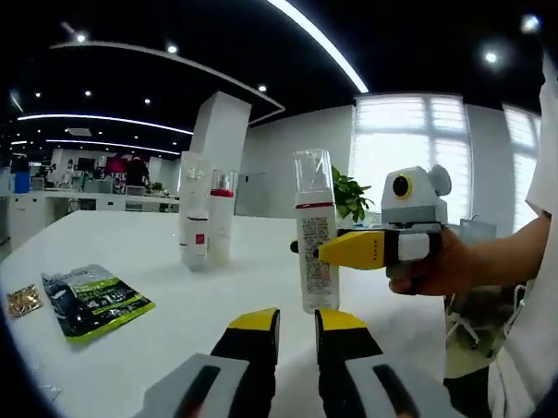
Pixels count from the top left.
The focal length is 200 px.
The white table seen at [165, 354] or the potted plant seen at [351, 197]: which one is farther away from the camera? the potted plant
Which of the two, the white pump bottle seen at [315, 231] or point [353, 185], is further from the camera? point [353, 185]
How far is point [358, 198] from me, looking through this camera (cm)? around 105.0 cm
